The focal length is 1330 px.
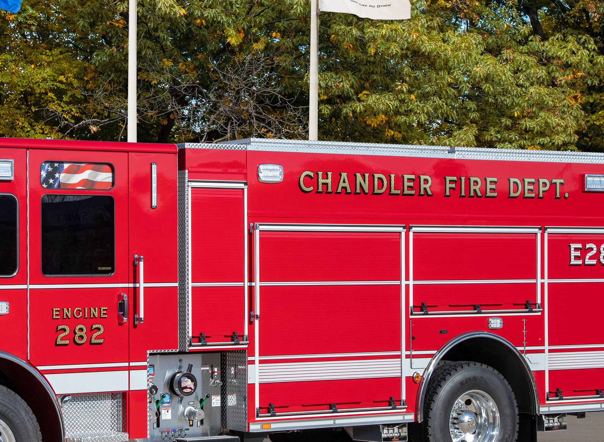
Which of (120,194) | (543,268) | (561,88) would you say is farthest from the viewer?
(561,88)

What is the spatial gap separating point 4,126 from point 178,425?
61.3 ft

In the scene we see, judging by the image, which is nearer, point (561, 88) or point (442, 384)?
point (442, 384)

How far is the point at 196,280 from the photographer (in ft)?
35.1

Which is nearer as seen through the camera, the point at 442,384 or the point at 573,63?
the point at 442,384

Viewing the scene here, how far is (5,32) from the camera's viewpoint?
29.8 m

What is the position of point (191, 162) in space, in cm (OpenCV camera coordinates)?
(-89, -47, 1075)

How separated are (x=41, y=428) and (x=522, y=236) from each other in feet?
16.2

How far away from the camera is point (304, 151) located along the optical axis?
11389mm

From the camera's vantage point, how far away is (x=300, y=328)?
36.9 ft

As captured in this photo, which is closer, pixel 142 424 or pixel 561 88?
pixel 142 424

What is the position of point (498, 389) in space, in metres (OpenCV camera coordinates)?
(1.74, 1.50, 12.49)

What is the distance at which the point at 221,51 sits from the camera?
2860 centimetres

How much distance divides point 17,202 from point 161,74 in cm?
1789

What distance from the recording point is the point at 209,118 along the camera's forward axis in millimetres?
27958

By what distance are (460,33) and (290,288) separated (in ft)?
73.6

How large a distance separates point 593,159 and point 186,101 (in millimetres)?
15884

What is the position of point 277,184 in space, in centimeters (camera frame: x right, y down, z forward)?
(-21, -30, 1115)

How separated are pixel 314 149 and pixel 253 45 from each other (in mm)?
16484

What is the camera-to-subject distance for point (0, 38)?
2976cm

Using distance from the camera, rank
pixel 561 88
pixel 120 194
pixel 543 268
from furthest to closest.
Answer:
1. pixel 561 88
2. pixel 543 268
3. pixel 120 194

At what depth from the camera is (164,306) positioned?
10.6 metres

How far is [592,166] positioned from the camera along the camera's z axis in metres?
13.3
